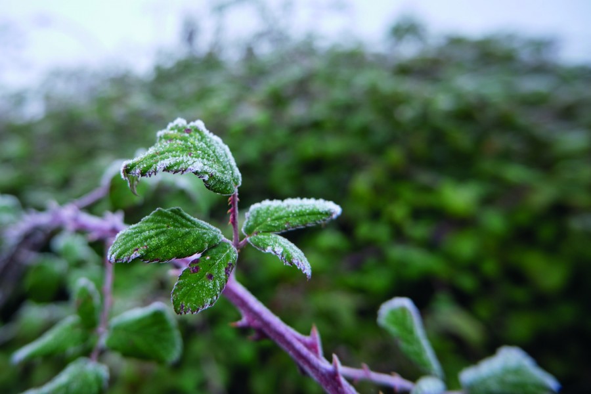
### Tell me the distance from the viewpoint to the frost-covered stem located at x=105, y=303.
18.3cm from the camera.

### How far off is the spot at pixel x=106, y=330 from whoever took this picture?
Close to 18.2cm.

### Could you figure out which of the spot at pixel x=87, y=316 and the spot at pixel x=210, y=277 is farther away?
The spot at pixel x=87, y=316, it's more distant.

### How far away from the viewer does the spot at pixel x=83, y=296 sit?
It's roughly 17.8cm from the lens.

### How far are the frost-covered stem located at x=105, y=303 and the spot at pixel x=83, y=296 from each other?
The distance is about 1.0cm.

